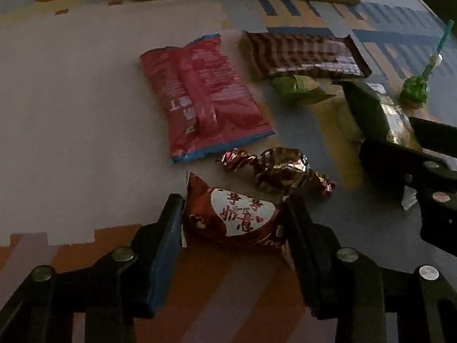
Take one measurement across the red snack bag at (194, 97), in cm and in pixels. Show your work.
True span ≈ 4.8 cm
Edge pixels: (162, 108), (243, 82)
Span in the image = √((243 - 162)² + (108 - 82)²) = 85 px
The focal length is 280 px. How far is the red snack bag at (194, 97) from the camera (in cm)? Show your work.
Depth = focal length · true span / span in the image = 280 · 4.8 / 85 = 15.8 cm
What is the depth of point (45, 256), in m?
0.106
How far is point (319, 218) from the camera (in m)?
0.138
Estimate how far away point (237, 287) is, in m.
0.116
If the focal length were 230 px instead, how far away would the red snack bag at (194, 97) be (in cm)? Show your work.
Depth = focal length · true span / span in the image = 230 · 4.8 / 85 = 13.0 cm
